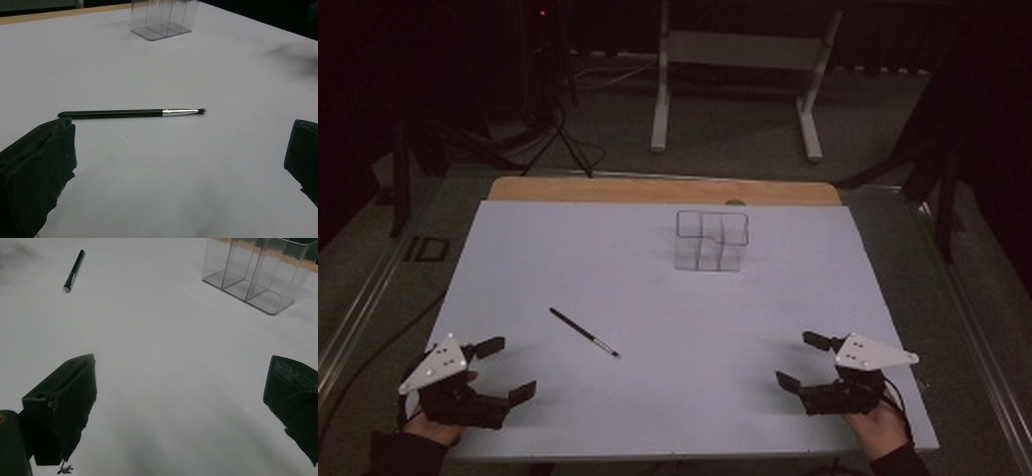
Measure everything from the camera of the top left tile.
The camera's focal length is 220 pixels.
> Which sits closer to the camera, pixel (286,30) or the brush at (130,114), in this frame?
brush at (130,114)
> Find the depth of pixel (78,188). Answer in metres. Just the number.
0.159
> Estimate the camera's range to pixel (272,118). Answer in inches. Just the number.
10.3
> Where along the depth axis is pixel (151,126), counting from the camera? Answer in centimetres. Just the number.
22.1
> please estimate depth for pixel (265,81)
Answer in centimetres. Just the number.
33.7
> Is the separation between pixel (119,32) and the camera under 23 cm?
No
